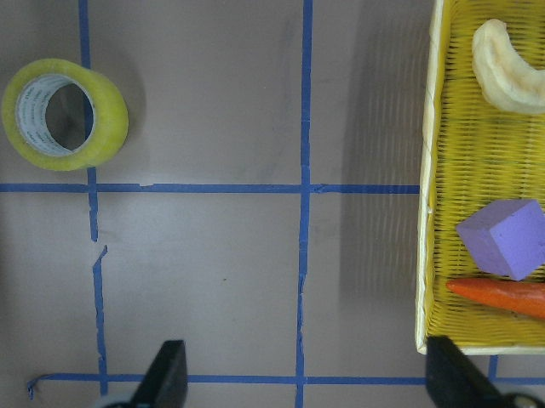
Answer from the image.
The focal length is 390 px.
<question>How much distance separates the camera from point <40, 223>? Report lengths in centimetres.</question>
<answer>Roughly 46.4cm</answer>
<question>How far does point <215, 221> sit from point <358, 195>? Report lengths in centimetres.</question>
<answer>Roughly 16.8cm</answer>
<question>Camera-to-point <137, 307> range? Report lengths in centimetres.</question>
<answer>Roughly 47.9cm</answer>
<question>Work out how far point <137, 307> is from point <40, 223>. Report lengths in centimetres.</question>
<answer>Roughly 15.1cm</answer>
